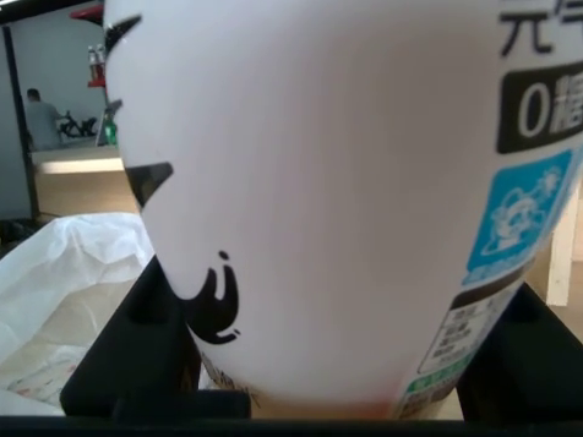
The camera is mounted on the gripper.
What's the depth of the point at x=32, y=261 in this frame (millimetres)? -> 451 millimeters.
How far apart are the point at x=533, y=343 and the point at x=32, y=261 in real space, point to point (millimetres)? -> 505 millimeters.
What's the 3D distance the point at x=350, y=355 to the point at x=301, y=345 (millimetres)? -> 8 millimeters.
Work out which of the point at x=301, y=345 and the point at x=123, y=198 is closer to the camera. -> The point at x=301, y=345.
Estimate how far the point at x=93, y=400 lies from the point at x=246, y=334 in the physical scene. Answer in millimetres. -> 26 millimeters.
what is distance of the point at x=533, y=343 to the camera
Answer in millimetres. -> 74 millimeters.
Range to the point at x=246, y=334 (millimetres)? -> 66 millimeters.
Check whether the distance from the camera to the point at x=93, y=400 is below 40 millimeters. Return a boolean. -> False
